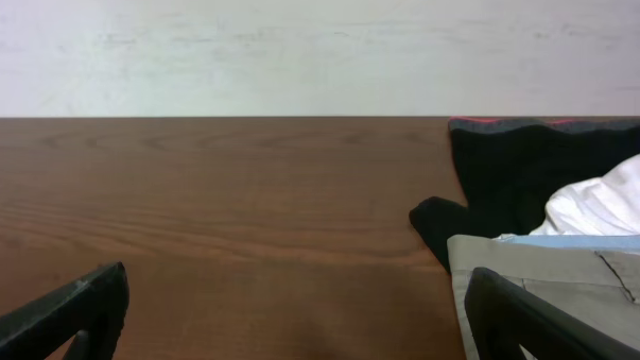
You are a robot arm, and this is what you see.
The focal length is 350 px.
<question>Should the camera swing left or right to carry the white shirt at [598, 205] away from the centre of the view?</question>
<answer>left</answer>
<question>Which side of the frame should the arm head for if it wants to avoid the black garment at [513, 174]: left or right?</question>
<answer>left</answer>
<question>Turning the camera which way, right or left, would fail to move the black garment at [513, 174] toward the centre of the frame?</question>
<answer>left</answer>
